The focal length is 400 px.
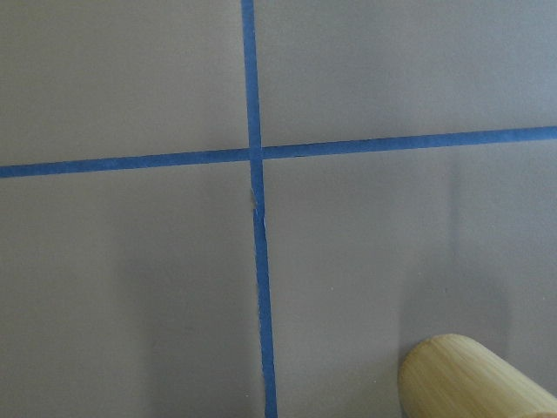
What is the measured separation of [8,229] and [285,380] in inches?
10.36

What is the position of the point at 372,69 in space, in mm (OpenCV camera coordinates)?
(76, -113, 327)

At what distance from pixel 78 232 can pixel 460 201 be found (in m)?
0.31

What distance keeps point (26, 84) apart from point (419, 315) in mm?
377

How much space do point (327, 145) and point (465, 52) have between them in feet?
0.44

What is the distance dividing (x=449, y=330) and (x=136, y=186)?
0.920 feet

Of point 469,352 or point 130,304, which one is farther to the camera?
point 130,304

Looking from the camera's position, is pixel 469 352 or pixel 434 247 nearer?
pixel 469 352

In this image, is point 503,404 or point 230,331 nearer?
point 503,404

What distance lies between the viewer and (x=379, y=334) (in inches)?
12.82

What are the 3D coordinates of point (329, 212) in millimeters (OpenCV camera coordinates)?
(41, 4, 328)

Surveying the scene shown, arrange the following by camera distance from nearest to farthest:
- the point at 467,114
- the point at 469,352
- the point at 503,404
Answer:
the point at 503,404 < the point at 469,352 < the point at 467,114

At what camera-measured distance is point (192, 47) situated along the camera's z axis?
0.33 meters

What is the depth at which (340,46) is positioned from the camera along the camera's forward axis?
0.33 metres

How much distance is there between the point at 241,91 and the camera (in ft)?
1.08

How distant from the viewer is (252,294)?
1.081 ft

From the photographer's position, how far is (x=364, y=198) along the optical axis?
0.33 meters

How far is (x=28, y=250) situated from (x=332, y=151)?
26.6cm

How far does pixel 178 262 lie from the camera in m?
0.33

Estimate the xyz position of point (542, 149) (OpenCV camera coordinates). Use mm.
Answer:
(211, -47, 322)

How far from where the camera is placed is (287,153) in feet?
1.08

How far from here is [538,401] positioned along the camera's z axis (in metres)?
0.21

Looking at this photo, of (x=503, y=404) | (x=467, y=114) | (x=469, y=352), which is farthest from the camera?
(x=467, y=114)
